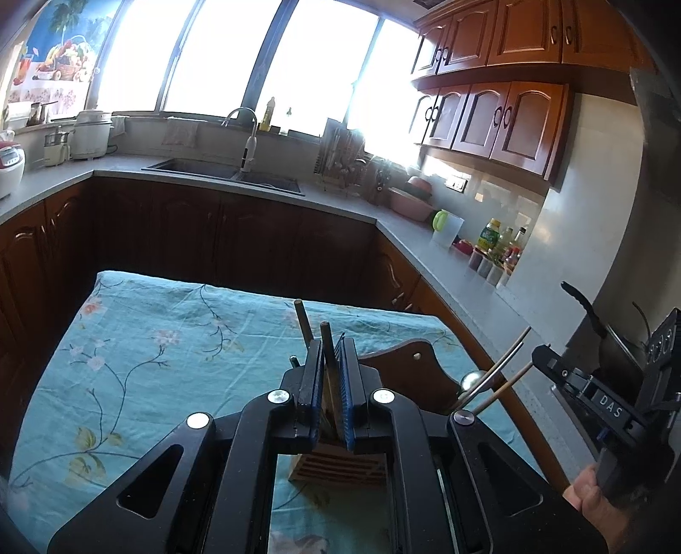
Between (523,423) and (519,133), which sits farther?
(519,133)

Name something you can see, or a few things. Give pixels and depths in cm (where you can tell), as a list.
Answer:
- slatted wooden utensil holder (339,469): 19.6 cm
- pan handle (586,305)
- sink (221,171)
- thin brown chopstick (327,341)
- teal floral cloth (149,354): 29.5 cm
- jug (447,226): 113.8 cm

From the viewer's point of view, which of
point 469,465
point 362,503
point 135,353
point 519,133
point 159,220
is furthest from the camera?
point 159,220

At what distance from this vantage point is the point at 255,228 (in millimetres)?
1121

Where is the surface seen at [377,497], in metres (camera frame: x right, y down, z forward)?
(0.057, 0.251, 0.222)

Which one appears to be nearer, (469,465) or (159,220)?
(469,465)

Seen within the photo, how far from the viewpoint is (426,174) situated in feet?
5.73

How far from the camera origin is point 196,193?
98.1cm

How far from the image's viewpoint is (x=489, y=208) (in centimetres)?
115.4

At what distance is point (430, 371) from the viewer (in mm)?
213

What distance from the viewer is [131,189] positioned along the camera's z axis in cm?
88.6

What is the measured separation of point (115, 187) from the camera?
856 millimetres

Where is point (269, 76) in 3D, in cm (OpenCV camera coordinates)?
(-38.5, -133.8, 132.5)

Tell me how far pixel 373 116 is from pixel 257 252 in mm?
1285

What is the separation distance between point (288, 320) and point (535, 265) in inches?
31.96

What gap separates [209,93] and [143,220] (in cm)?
102.6

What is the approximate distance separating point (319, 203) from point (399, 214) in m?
0.61

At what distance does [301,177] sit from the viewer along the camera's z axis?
1.51 meters
